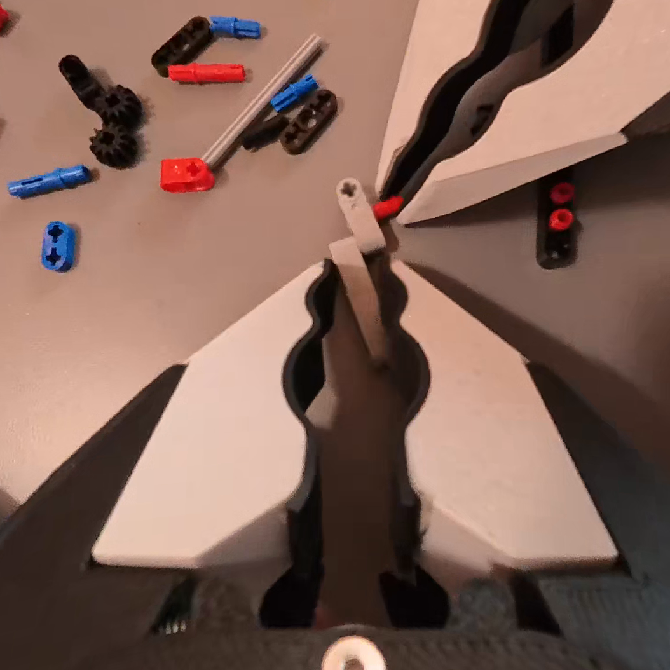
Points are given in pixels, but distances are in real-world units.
d(point x=104, y=278, point x=163, y=534):
11.3 cm
closer one (point x=104, y=278, point x=394, y=145):
point x=394, y=145
camera depth of point x=163, y=534:
6.8 cm
point x=229, y=6 observed depth:
16.9 cm
range point x=541, y=300 to point x=394, y=145:
6.2 cm
